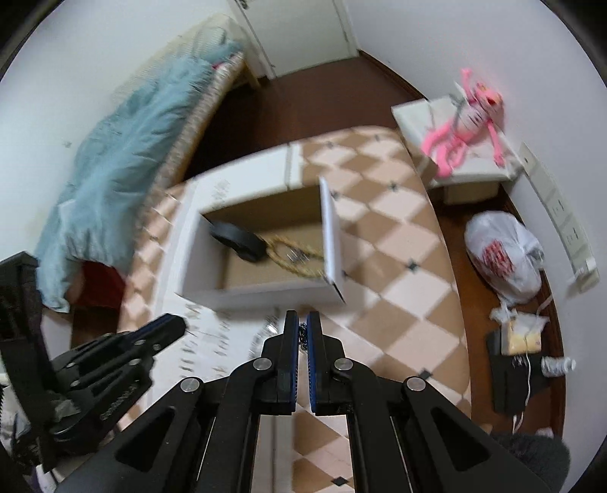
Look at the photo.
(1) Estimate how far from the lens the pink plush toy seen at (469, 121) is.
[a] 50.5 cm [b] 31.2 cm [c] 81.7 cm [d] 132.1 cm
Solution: a
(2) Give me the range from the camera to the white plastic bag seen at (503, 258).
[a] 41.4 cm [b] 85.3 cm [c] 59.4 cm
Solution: a
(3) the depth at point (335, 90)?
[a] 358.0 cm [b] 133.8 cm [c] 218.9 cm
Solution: b
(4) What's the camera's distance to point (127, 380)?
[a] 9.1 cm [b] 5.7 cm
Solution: a
